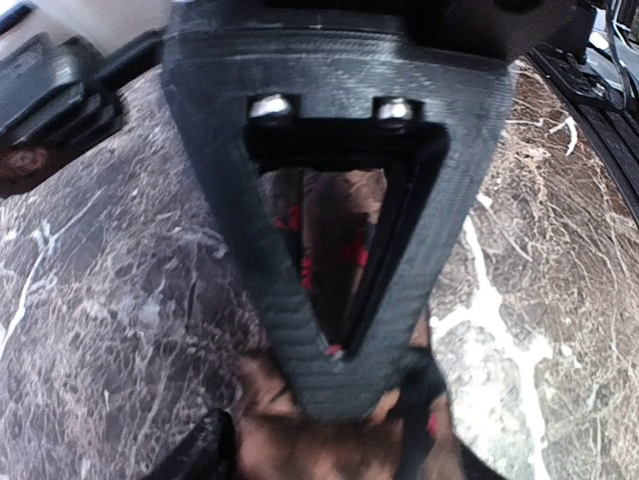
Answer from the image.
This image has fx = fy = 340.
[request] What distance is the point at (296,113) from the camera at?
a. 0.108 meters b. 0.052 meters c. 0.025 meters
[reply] b
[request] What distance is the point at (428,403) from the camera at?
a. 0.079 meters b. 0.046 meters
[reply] a
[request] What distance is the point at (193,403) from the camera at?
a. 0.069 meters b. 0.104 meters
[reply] b
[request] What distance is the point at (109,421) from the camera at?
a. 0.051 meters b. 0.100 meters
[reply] b
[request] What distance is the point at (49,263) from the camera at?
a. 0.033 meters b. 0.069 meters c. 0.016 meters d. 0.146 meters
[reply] d
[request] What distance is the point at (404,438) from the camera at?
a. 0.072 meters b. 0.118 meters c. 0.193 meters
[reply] a
